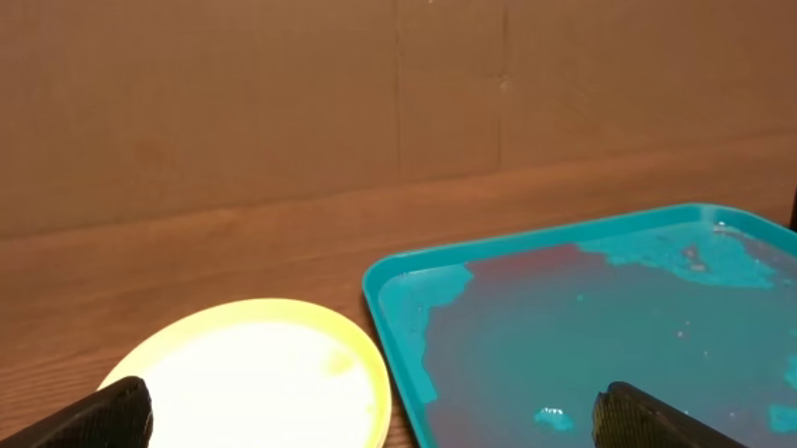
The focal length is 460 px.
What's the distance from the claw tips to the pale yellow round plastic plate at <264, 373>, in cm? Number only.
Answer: 25.1
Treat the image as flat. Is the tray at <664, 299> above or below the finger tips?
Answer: above
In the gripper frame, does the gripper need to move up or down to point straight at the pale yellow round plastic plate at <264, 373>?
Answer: down
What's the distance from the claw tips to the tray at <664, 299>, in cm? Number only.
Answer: 37.4
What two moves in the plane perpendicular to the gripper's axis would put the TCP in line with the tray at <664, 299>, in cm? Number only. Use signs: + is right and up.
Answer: 24.1, -14.0
